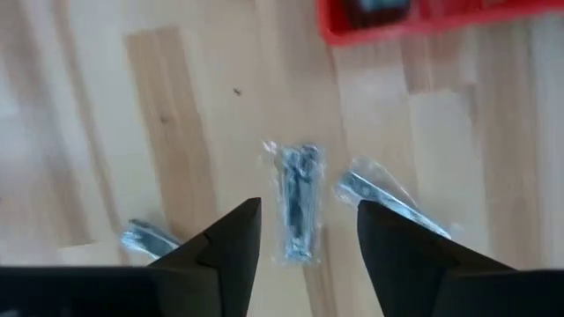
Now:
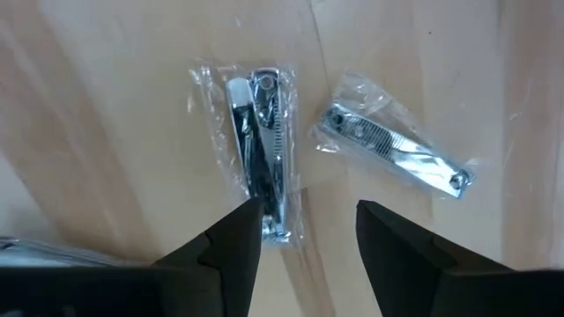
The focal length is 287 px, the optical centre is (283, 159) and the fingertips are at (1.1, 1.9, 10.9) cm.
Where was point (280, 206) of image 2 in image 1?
[305, 233]
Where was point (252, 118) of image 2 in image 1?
[296, 174]
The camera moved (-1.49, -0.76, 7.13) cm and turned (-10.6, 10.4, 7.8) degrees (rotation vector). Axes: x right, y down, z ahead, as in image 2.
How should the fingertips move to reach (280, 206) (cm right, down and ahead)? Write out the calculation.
Match in image 1: (305, 233)
Lens distortion: small
With the camera's turn undone = (305, 233) rotated by (10.6, -10.4, -7.8) degrees = (259, 178)
Disparity in y = 178 - 206 = -28 px
Pixels from centre = 178 - 159 = 19 px
Depth = (focal length · move down - pixels from centre · move ahead) / disparity = (287 · (-0.76) - 19 · 7.13) / (-28) = (-218.12 - 135.47) / (-28) = -353.59 / (-28) = 12.6 cm
Right of the camera = (x - centre x) · depth / focal length = (280 - 283) · 12.6 / 287 = -0.1 cm
Down from the camera = (y - centre y) · depth / focal length = (206 - 159) · 12.6 / 287 = 2.1 cm
From the fingertips = (right, down, depth) - fingertips = (-0.1, 2.1, 12.6) - (1.1, 1.9, 10.9) = (-1.2, 0.2, 1.7) cm
Would the fingertips close on that exact spot? no
